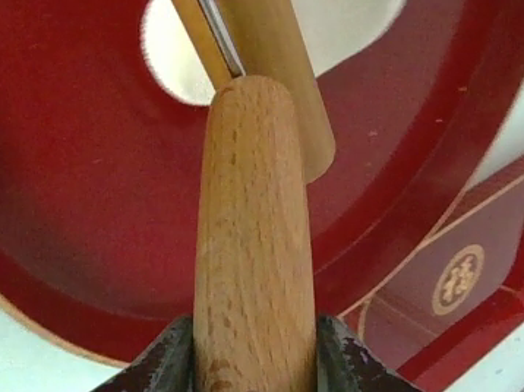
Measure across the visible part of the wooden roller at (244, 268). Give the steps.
Actual size ≈ 2.4 cm
Opposite edges: (196, 268), (311, 268)
Size in the image = 311 - 196 = 115 px
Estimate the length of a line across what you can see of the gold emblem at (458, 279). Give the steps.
Actual size ≈ 5.6 cm
Opposite edges: (441, 314), (476, 244)
Size in the image = √((476 - 441)² + (314 - 244)²) = 78 px
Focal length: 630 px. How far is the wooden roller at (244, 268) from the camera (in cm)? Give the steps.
Distance from the camera = focal length × actual size / size in the image = 630 × 2.4 / 115 = 13.1 cm
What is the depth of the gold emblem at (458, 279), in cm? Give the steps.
Distance from the camera = focal length × actual size / size in the image = 630 × 5.6 / 78 = 45.2 cm
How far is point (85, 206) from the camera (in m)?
0.216
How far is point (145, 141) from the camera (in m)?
0.220
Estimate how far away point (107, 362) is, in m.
0.236
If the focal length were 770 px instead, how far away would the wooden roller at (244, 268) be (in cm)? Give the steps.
Distance from the camera = focal length × actual size / size in the image = 770 × 2.4 / 115 = 16.1 cm
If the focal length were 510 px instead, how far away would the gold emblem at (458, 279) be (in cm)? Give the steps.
Distance from the camera = focal length × actual size / size in the image = 510 × 5.6 / 78 = 36.6 cm
